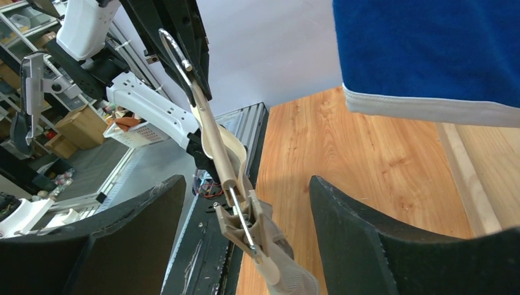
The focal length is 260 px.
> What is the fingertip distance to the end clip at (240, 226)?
1.4 in
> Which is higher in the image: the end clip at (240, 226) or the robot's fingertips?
the robot's fingertips
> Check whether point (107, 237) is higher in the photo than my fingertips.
no
